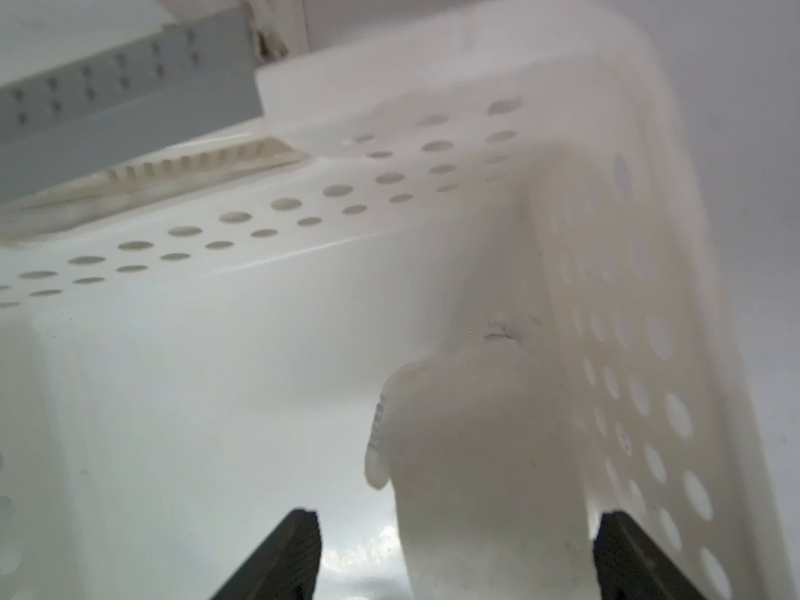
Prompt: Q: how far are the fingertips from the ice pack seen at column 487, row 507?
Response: About 11 millimetres from the ice pack seen at column 487, row 507.

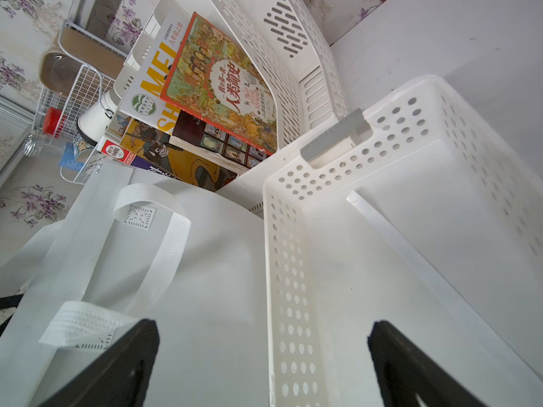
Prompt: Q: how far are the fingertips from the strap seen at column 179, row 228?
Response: About 191 millimetres from the strap seen at column 179, row 228.

